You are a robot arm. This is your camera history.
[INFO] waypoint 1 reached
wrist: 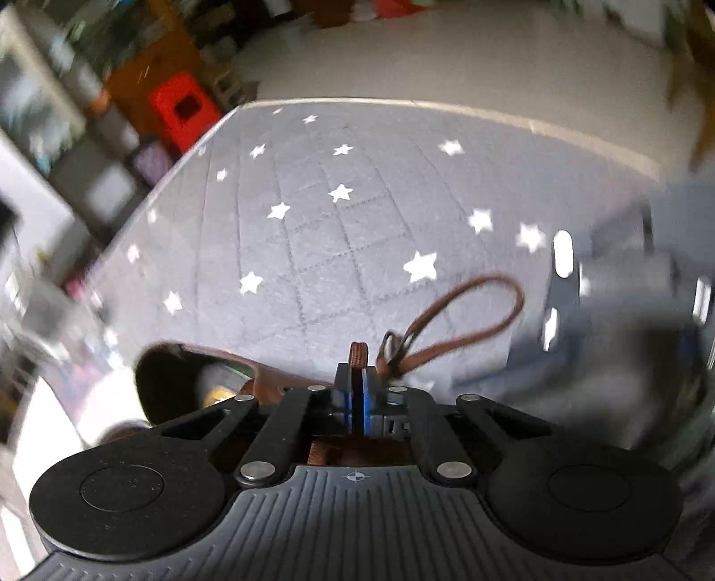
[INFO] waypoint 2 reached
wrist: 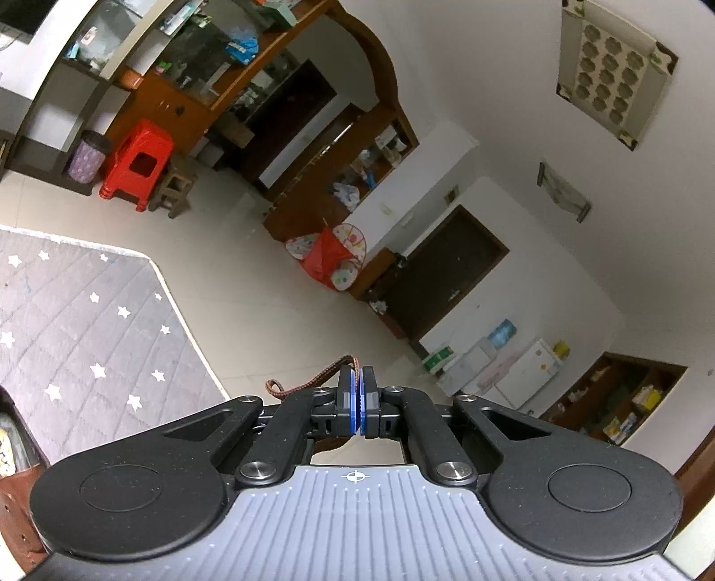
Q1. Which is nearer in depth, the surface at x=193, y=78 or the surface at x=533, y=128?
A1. surface at x=193, y=78

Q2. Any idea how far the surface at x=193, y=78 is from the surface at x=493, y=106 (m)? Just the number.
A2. 2.521

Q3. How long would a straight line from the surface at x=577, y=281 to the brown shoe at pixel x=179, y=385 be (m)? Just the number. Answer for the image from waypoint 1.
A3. 0.285

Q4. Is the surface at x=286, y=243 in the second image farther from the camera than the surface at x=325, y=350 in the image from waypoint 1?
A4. yes

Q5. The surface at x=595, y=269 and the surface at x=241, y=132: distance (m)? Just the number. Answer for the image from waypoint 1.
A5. 0.491

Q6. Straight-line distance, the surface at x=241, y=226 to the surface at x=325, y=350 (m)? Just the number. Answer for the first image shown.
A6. 0.175

